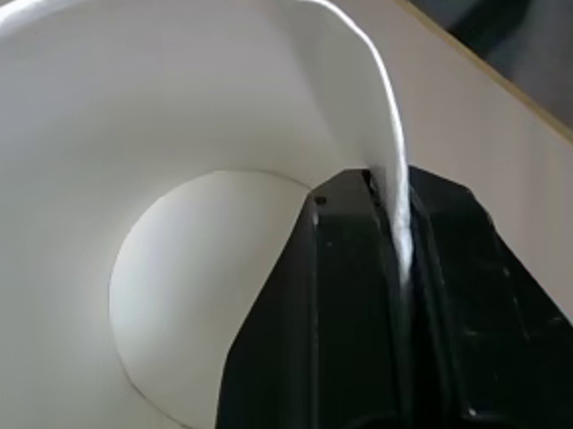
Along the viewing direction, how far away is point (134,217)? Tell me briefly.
The range from the camera to point (134,217) is 139 mm.
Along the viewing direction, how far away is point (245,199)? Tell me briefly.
The range from the camera to point (245,199) is 137 mm.
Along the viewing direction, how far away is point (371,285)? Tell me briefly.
The range from the camera to point (371,285) is 69 mm.
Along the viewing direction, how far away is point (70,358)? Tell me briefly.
The range from the camera to point (70,358) is 130 mm.
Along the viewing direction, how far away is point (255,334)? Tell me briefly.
The range from the camera to point (255,334) is 69 mm.
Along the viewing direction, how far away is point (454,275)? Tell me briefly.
The range from the camera to point (454,275) is 69 mm.
